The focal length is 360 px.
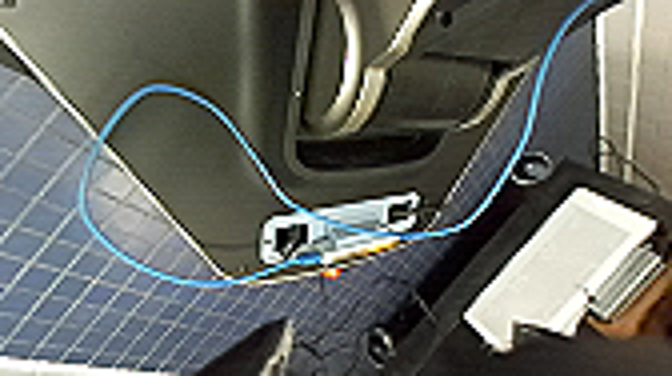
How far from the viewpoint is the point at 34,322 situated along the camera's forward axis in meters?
0.626

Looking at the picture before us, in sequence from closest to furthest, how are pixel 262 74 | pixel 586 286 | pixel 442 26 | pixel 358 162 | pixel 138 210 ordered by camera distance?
1. pixel 442 26
2. pixel 262 74
3. pixel 358 162
4. pixel 138 210
5. pixel 586 286

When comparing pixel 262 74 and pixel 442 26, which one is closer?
pixel 442 26

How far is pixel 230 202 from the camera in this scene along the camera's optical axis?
0.333 meters

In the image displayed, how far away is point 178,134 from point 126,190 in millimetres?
396

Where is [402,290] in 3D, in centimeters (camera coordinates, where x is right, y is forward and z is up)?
(25.4, 129.0, -33.4)

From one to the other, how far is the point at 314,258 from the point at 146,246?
441mm

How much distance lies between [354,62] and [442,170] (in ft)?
0.922

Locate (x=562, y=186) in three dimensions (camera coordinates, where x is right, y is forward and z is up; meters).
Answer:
(0.729, 1.130, 0.035)

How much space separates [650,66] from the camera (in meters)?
1.166

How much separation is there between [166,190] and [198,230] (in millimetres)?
49

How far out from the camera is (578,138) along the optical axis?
59.47 inches

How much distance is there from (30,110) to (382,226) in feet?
1.644

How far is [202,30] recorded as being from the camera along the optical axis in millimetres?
264

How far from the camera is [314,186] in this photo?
1.238 ft

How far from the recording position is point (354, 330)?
124.1 centimetres

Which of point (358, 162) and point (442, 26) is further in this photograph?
point (358, 162)

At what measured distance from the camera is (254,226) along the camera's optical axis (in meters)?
0.359

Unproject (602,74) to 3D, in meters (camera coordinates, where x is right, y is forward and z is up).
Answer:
(0.987, 1.302, 0.450)

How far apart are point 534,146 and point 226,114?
4.347 ft

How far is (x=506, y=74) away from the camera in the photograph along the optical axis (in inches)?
12.46

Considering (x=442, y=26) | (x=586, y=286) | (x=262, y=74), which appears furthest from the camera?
(x=586, y=286)

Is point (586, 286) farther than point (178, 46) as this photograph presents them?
Yes
